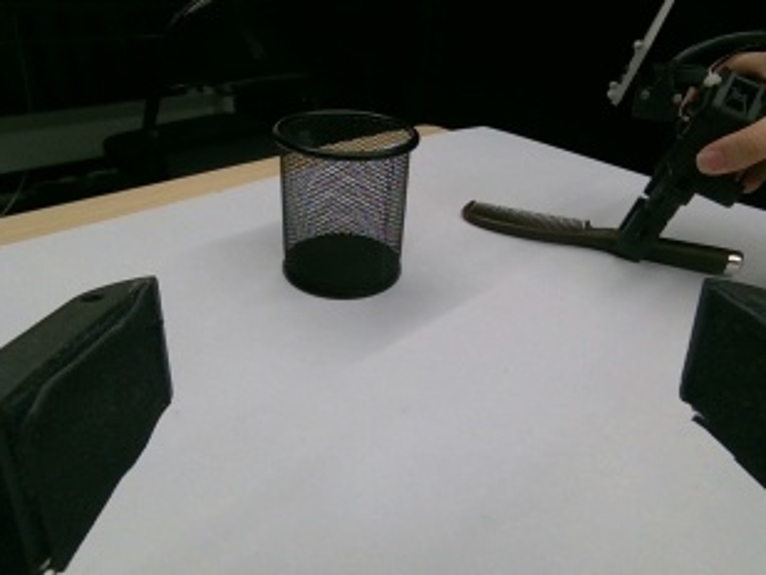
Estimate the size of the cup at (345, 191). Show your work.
Real size ~ 12.9 cm
Opposite edges: (345, 110), (345, 298)
Apparent size = 298 - 110 = 188 px
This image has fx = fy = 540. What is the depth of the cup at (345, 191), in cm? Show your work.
Depth = focal length * real size / apparent size = 540 * 12.9 / 188 = 37.1 cm
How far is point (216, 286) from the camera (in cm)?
35.8
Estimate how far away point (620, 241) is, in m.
0.416
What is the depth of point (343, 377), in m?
0.291
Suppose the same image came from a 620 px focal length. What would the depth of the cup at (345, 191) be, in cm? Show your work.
Depth = focal length * real size / apparent size = 620 * 12.9 / 188 = 42.5 cm
